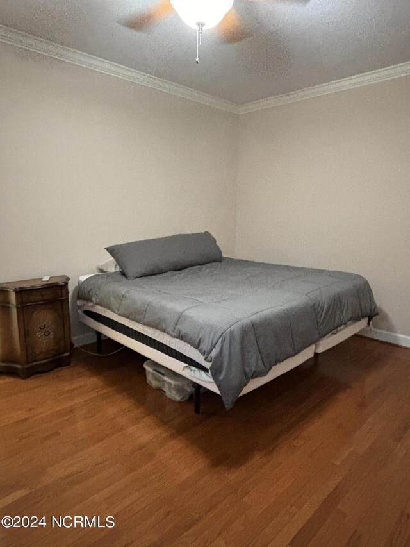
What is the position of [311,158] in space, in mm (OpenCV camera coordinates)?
(1142, -1228, 3656)

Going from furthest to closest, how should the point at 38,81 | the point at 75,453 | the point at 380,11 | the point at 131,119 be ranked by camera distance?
the point at 131,119
the point at 38,81
the point at 380,11
the point at 75,453

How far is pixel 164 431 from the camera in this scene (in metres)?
1.98

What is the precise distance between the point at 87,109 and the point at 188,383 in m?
2.45

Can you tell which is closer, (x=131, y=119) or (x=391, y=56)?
(x=391, y=56)

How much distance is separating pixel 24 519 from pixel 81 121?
2.81 meters

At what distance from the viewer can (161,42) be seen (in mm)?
2578

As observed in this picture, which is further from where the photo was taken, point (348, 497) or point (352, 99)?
point (352, 99)

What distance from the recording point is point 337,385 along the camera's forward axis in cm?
251

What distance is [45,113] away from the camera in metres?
2.75

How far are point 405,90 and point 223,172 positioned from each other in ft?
6.52

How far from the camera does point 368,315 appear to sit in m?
2.76

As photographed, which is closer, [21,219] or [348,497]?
[348,497]

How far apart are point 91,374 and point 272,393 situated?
1.38 meters

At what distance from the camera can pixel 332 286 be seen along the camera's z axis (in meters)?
2.54

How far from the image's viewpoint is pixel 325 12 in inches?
84.5

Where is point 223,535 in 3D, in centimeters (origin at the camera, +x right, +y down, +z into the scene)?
(7, 103, 135)

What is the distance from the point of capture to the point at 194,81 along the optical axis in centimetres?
338

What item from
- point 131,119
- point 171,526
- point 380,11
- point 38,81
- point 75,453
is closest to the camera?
point 171,526

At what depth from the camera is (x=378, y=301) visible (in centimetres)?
334

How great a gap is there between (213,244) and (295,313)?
1.70 meters

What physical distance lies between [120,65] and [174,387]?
109 inches

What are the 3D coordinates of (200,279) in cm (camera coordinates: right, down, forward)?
(-4, 5, 288)
